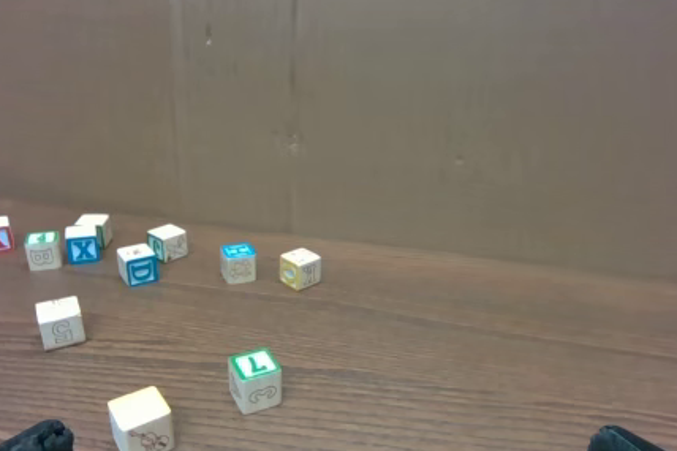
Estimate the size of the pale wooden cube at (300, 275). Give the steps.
True size ≈ 4.2 cm
Edges: (300, 249), (300, 290)
Apparent size = 290 - 249 = 41 px
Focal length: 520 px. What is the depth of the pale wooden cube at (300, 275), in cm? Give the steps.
Distance from the camera = focal length × true size / apparent size = 520 × 4.2 / 41 = 53.3 cm
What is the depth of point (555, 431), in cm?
36.2
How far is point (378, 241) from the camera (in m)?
0.632
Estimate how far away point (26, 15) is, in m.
0.601
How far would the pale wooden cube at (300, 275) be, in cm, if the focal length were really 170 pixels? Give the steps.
Distance from the camera = focal length × true size / apparent size = 170 × 4.2 / 41 = 17.4 cm
